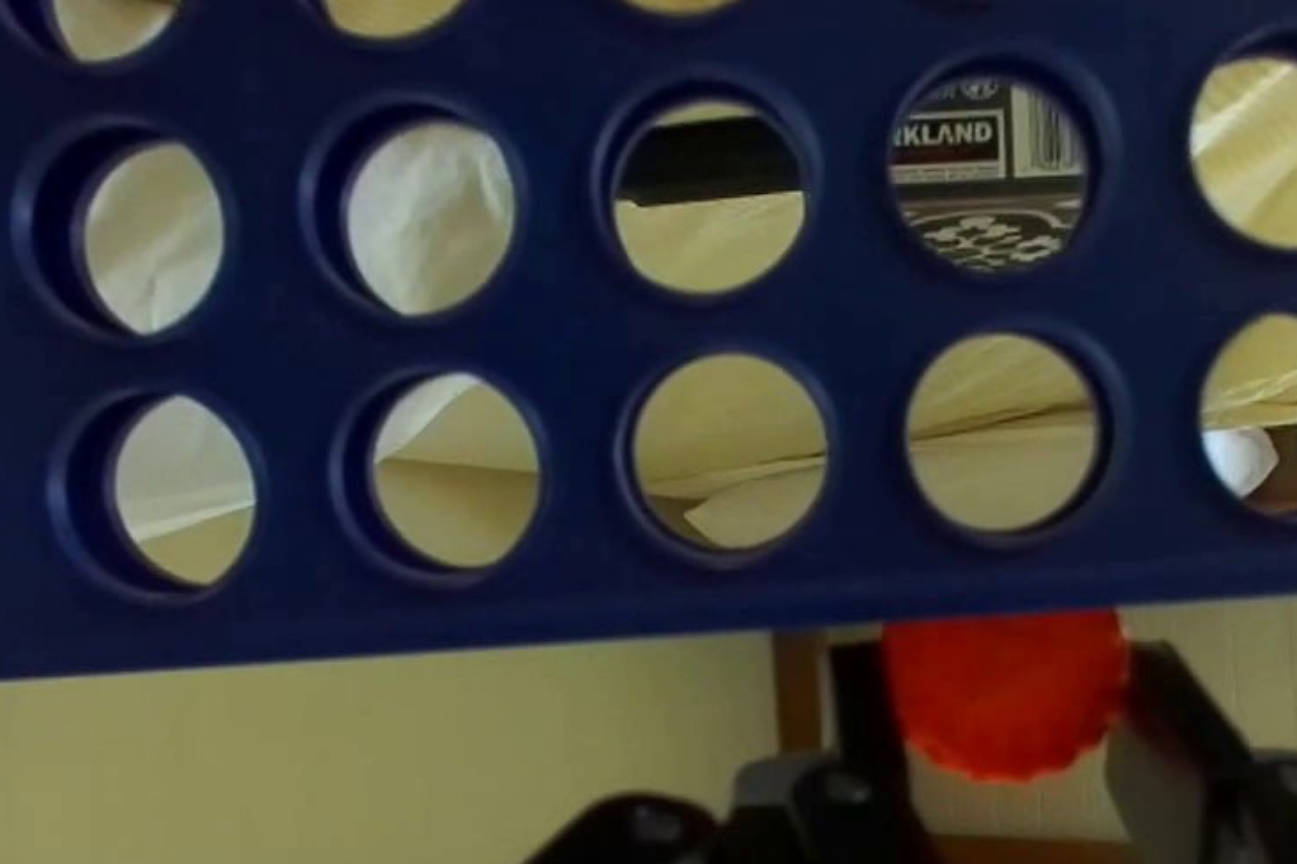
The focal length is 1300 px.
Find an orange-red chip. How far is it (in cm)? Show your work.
Location: (1001, 681)
Opposite edges: (1003, 618), (1013, 782)
Apparent size = sqrt((1013 - 1003)**2 + (782 - 618)**2) = 164 px
Real size ~ 2.1 cm
Depth = focal length * real size / apparent size = 1300 * 2.1 / 164 = 16.6 cm
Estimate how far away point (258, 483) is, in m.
0.165
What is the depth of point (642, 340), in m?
0.162
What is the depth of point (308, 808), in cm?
153.8
